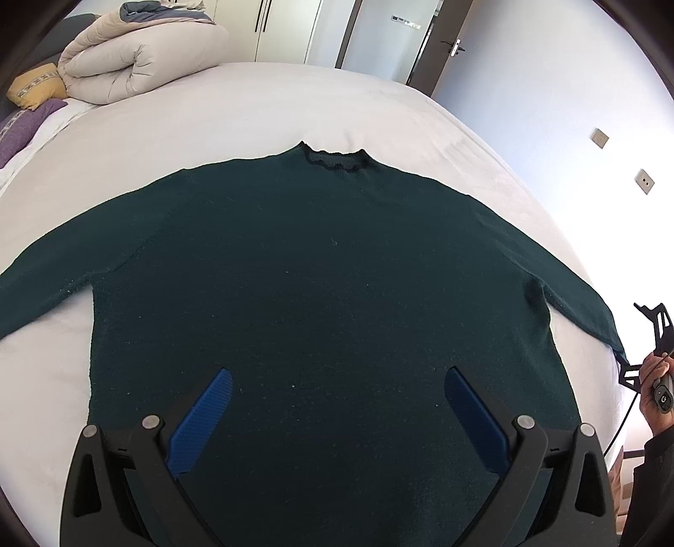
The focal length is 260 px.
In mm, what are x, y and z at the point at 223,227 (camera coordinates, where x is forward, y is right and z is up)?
(223, -106, 60)

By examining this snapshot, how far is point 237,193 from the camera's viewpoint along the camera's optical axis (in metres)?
0.253

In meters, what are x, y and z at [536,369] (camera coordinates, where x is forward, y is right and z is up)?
(0.203, 0.211, -0.082)

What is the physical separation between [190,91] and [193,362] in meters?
0.789

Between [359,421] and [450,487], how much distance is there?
9.0 centimetres

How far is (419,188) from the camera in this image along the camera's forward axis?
328mm

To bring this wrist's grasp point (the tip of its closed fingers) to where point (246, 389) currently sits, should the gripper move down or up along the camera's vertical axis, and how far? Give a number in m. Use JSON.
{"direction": "down", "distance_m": 0.030}

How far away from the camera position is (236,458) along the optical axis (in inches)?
5.08

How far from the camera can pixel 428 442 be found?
156mm

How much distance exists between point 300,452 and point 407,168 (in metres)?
0.420

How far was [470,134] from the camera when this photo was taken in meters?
0.646

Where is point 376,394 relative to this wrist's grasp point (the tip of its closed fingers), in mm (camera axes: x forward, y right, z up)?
(41, 29, -38)

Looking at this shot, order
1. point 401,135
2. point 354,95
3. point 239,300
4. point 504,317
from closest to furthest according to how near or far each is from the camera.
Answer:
point 239,300 < point 504,317 < point 401,135 < point 354,95

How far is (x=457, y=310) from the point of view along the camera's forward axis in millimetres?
225

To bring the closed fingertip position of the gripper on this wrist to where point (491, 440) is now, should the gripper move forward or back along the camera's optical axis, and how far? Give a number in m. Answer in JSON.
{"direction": "back", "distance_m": 0.066}

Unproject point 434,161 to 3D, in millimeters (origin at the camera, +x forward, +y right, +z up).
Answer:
(436, 192, 254)

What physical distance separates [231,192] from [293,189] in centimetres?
6.9

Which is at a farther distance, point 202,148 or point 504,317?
point 202,148

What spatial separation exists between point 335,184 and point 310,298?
0.538ft

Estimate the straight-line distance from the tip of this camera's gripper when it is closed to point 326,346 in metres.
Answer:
0.055

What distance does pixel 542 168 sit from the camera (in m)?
1.034

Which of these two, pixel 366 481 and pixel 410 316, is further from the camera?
pixel 410 316

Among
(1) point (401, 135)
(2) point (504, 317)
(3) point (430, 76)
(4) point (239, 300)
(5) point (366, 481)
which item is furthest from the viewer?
(3) point (430, 76)

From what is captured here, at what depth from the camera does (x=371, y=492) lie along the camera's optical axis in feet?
0.431

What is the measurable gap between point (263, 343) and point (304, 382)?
0.040m

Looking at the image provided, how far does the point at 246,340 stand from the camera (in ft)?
0.571
